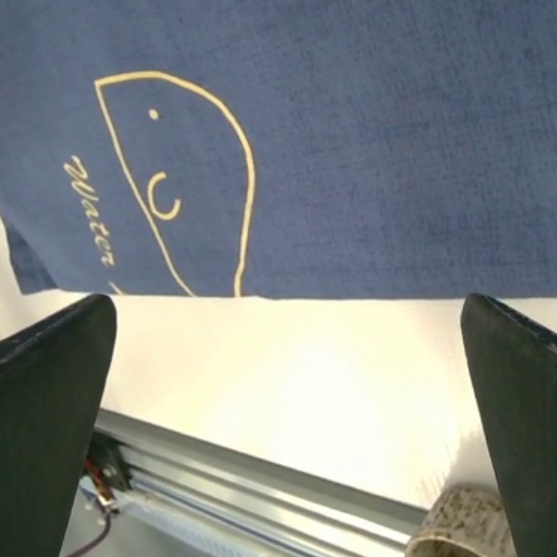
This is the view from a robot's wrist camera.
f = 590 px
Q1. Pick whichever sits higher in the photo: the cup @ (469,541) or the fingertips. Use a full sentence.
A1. The fingertips are higher in the photo.

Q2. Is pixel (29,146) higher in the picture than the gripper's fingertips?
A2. Yes.

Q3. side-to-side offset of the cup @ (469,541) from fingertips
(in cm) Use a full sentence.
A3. I need to move sideways to line up with the cup @ (469,541), and the move is 8.9 cm to the right.

